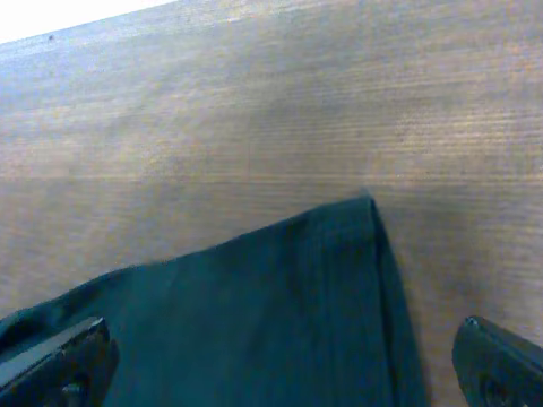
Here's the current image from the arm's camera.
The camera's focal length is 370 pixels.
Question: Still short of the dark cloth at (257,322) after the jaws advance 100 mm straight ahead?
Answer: No

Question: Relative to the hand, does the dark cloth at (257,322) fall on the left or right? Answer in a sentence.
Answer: Relative to the gripper, the dark cloth at (257,322) is on the left.

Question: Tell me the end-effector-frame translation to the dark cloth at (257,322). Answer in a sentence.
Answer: Using the gripper's own axes, the move from the fingertips to the dark cloth at (257,322) is 11 mm to the left, 39 mm down and 48 mm forward.

